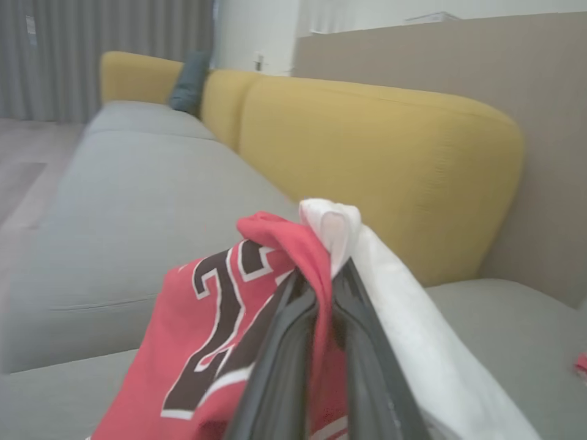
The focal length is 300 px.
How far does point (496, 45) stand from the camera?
68.5cm

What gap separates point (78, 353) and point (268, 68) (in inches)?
80.65

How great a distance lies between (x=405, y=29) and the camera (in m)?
0.95

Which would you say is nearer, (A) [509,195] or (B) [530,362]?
(B) [530,362]

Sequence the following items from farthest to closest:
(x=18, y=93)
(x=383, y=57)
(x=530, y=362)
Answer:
(x=18, y=93), (x=383, y=57), (x=530, y=362)

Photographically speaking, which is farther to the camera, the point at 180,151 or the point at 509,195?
the point at 180,151

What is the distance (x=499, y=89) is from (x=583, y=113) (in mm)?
199

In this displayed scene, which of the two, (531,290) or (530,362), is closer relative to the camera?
(530,362)

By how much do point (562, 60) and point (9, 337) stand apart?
41.23 inches

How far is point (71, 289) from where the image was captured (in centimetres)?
40.9

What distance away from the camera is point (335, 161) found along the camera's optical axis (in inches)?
30.17

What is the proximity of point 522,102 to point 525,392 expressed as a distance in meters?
0.65

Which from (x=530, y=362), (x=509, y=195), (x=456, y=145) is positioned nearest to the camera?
(x=530, y=362)

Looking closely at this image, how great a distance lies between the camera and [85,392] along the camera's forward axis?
0.25 metres

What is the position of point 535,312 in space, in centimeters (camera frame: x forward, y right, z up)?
(42.8, 38.9, -14.8)

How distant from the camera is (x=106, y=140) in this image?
1.09 m

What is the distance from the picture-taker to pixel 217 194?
0.74m

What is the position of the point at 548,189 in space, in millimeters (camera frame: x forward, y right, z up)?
(589, 557, 68)

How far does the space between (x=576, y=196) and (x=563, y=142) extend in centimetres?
11.9

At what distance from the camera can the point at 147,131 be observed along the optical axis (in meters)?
1.36

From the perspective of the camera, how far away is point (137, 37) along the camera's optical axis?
295.6 cm

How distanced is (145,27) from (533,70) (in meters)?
3.36

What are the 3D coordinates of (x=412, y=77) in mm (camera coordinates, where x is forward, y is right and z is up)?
(934, 383, 460)
